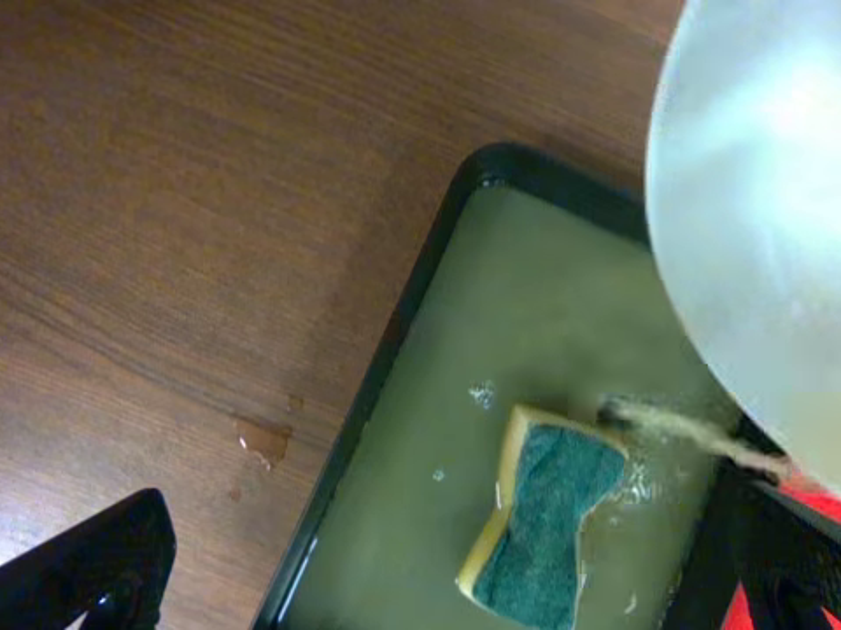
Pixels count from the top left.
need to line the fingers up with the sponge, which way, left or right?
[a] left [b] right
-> [b]
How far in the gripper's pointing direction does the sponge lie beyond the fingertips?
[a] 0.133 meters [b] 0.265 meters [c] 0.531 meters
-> [a]
